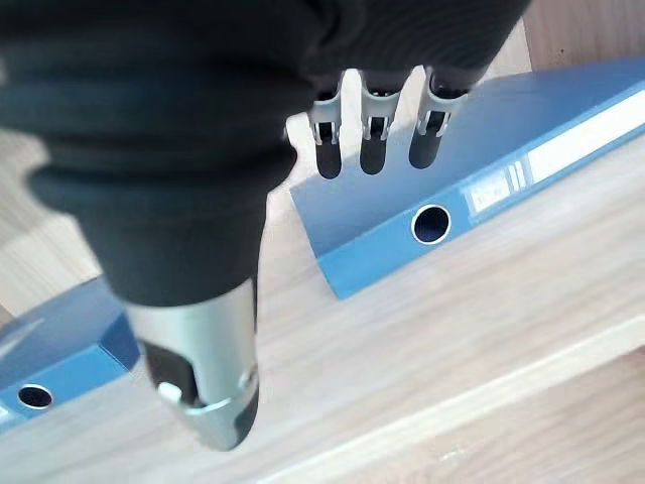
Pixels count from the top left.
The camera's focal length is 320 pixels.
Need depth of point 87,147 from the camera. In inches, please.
About 1.9 in
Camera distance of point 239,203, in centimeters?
About 5.8 cm
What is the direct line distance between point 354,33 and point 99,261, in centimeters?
About 6.5 cm
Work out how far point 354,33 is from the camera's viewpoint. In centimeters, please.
About 6.0 cm
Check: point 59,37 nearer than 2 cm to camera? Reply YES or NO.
NO
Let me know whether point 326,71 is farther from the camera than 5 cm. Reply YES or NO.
YES
